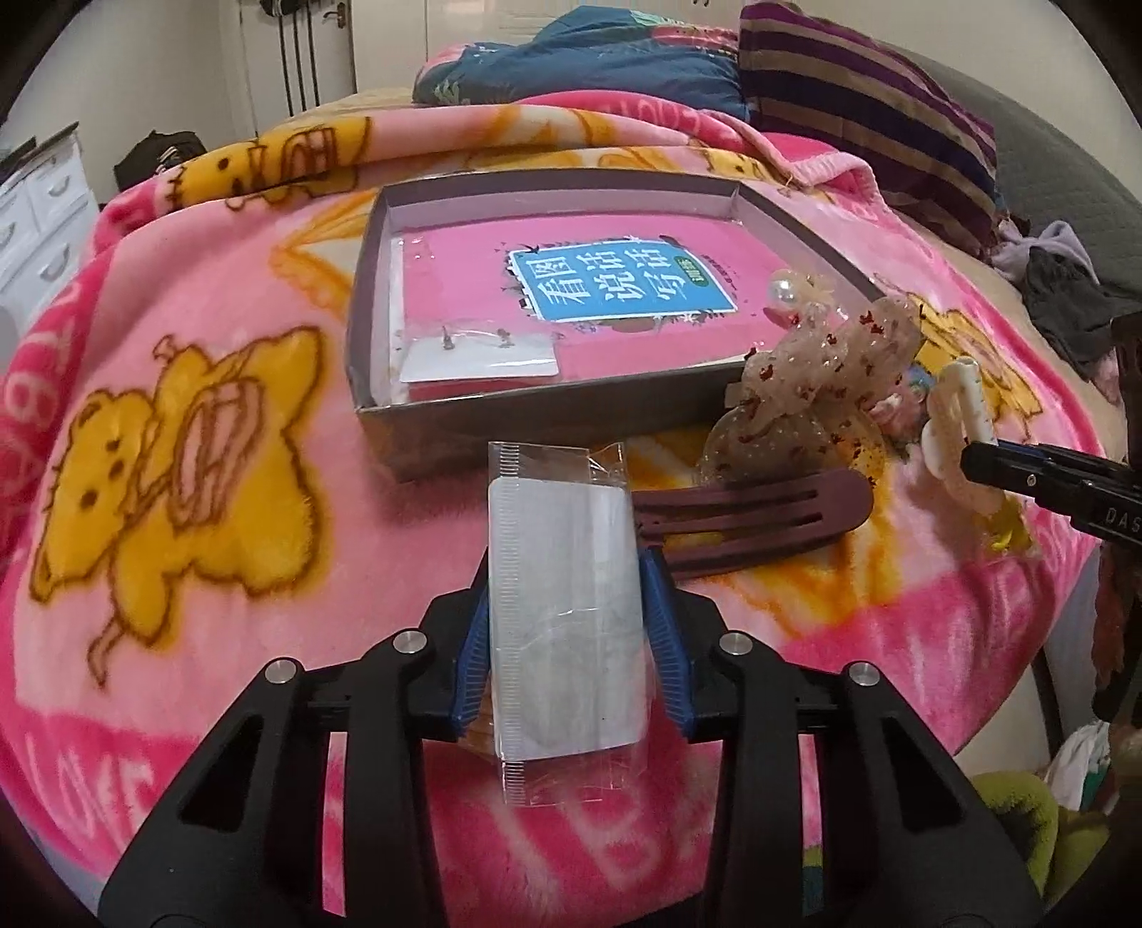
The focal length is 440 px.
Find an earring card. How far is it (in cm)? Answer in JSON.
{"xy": [479, 354], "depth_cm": 17.8}
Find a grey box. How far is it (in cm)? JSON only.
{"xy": [543, 422], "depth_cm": 14.9}
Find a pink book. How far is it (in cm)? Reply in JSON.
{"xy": [572, 286], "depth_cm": 23.2}
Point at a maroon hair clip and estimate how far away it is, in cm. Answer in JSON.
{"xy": [750, 522], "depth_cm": 14.6}
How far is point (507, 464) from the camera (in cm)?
11.2
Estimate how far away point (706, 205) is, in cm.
32.9
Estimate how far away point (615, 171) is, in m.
0.29
